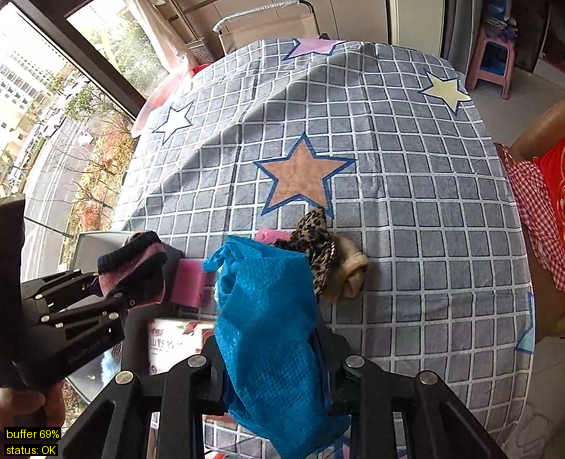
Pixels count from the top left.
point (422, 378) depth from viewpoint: 6 cm
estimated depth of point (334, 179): 35 cm
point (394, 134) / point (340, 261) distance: 23 cm
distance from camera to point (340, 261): 27 cm
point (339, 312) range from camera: 28 cm
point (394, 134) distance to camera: 35 cm
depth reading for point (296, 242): 28 cm
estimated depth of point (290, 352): 8 cm
